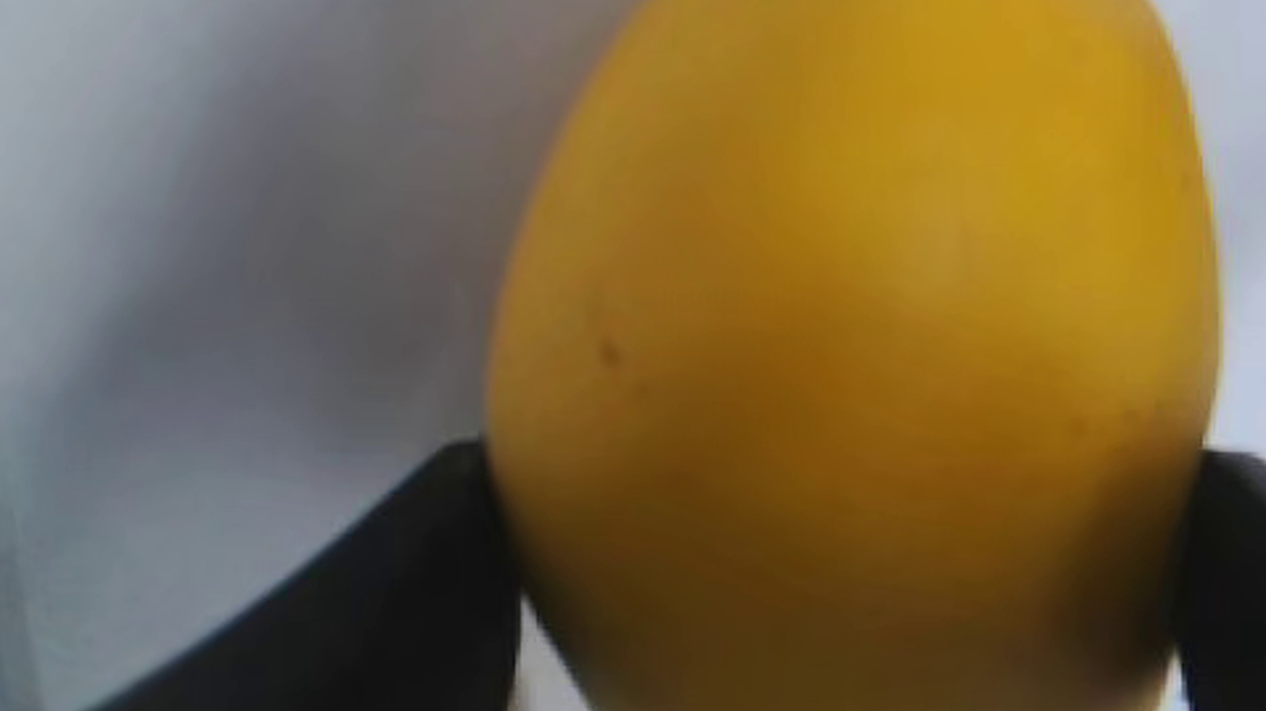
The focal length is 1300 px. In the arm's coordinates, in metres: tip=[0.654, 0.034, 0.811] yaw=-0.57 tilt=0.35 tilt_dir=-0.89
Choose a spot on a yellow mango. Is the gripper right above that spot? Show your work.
Yellow mango: pixel (857, 268)
Spot straight below the gripper: (841, 537)
Offset right in the image ≈ -0.004 m
Offset up in the image ≈ 0.038 m
Image right, in the arm's axes = (cos(yaw), sin(yaw)) = (cos(-0.57), sin(-0.57)) = (0.842, -0.540)
Image up, in the arm's axes = (-sin(yaw), cos(yaw)) = (0.540, 0.842)
Move = offset right * image right + offset up * image up = -0.004 * (0.842, -0.540) + 0.038 * (0.540, 0.842) = (0.017, 0.034) m
New position = tip + move = (0.654, 0.034) + (0.017, 0.034) = (0.671, 0.068) m
Length of the move = sqrt(0.017^2 + 0.034^2) = 0.038 m
Lined up (within 0.02 m)? 0.038 >= 0.02, so no
